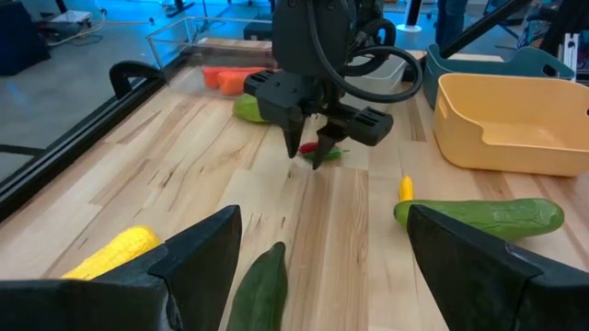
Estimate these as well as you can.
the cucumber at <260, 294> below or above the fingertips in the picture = Below
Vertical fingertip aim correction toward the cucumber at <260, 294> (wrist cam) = Down
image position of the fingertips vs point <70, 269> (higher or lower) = Higher
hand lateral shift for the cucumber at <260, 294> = Left by 1.6 inches
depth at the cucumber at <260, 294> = 9.5 inches
